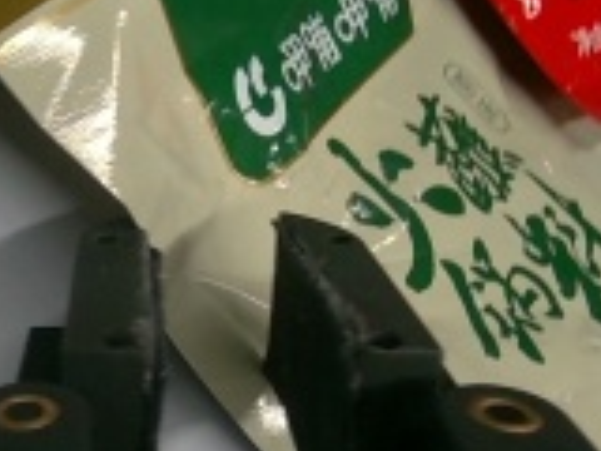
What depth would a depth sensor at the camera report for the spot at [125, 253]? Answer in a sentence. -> It's 8.7 centimeters away.
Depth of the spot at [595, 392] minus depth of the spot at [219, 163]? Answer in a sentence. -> The gap is 2.7 centimeters.
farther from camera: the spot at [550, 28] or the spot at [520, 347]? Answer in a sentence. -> The spot at [550, 28] sits farther back.
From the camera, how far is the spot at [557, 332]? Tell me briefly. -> Roughly 13.6 centimeters.
